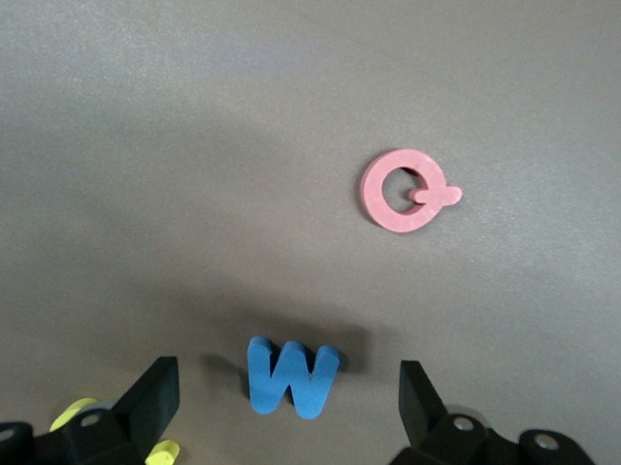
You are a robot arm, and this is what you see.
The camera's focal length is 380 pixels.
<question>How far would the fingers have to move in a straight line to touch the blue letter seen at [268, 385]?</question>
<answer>1.1 centimeters</answer>
